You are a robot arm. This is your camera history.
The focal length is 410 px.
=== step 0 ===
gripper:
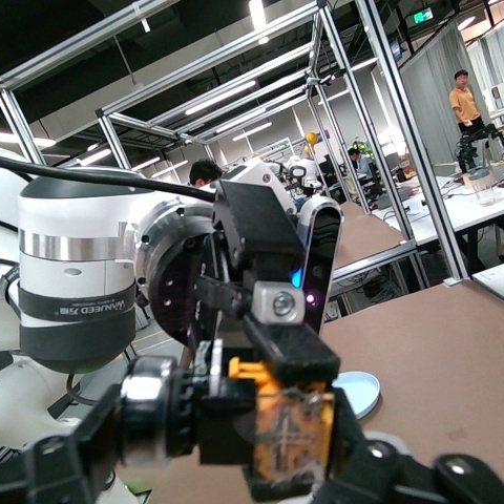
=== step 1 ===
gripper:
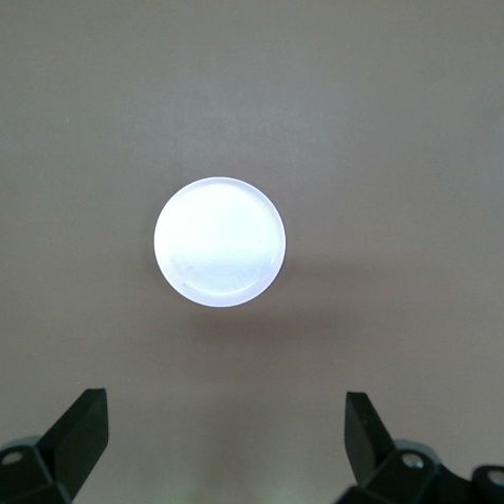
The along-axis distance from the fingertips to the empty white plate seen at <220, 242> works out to 43.3 centimetres.
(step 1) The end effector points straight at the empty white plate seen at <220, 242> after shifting 3.7 centimetres left and 2.7 centimetres up.
